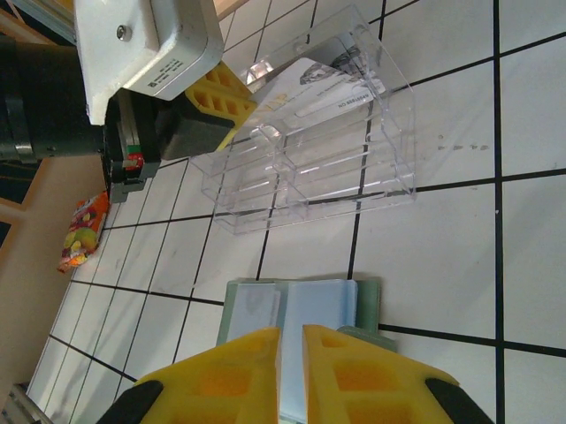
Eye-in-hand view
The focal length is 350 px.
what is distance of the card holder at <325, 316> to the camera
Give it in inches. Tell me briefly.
Relative to the camera, the card holder at <325, 316> sits at a depth of 9.8 inches.
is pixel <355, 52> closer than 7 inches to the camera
nope
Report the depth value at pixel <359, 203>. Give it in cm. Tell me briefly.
Along the camera's viewing axis, pixel <359, 203> is 28.4 centimeters out.
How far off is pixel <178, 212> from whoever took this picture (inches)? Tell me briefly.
Pixel <178, 212> appears at a camera distance of 18.9 inches.
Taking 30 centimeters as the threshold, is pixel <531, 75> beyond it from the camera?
nope
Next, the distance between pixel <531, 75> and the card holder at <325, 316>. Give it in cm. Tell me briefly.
Straight-line distance, pixel <531, 75> to the card holder at <325, 316>: 21.5 centimeters.
